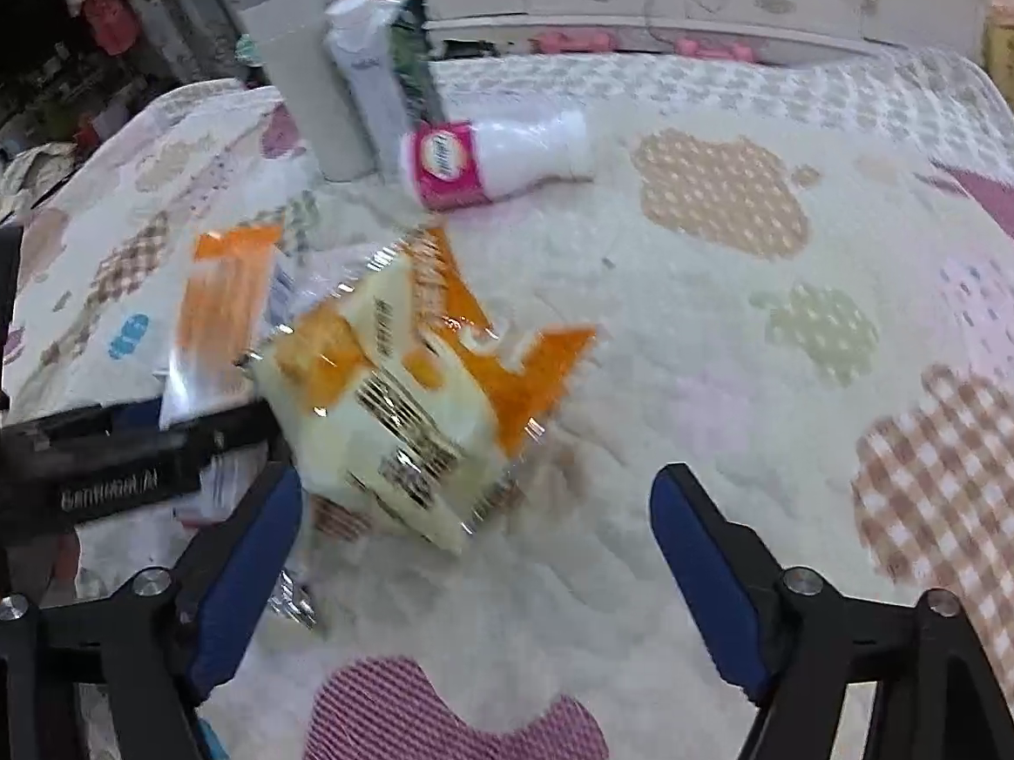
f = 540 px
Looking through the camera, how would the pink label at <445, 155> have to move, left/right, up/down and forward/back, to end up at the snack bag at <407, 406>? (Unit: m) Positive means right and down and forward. -0.006, 0.119, -0.122
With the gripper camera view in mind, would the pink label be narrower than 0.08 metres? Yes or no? yes
